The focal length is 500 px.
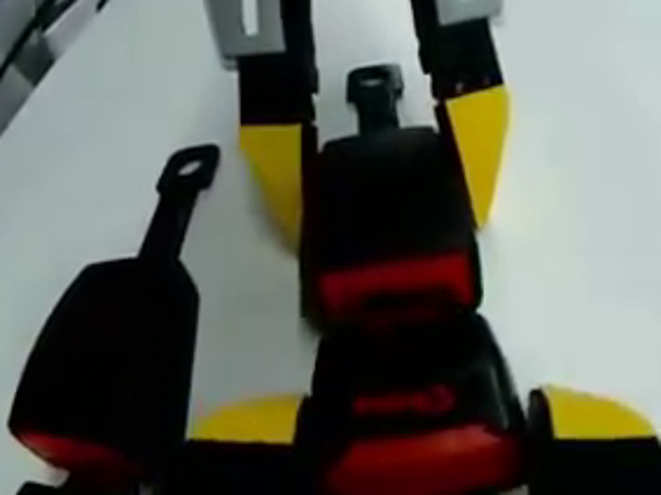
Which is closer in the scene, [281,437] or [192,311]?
[281,437]

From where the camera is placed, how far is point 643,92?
0.20 metres

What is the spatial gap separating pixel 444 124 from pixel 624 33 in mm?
183

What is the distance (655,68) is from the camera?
0.680 feet

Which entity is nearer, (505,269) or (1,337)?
(505,269)

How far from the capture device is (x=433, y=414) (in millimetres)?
105

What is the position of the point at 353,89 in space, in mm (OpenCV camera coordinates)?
(10, -77, 232)

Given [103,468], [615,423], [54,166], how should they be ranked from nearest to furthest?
[615,423], [103,468], [54,166]

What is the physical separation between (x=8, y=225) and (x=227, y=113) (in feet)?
0.47

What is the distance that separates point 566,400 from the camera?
97 millimetres

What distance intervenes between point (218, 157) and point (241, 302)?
78 millimetres

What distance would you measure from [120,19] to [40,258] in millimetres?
322

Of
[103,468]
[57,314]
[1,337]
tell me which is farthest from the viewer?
[1,337]

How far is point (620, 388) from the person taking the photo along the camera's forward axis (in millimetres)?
117

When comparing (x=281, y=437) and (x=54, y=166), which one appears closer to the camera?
(x=281, y=437)

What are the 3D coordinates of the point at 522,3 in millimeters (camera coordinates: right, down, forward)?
(125, -161, 280)

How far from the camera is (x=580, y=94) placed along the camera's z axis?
205 mm

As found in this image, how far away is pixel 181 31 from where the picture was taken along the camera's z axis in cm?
35.8

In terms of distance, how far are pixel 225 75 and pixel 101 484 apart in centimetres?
23.8

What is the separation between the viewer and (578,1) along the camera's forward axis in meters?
0.27

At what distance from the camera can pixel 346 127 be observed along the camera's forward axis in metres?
0.22

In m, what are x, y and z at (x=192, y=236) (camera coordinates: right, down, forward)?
(-0.056, -0.003, 0.194)

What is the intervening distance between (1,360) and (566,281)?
220mm
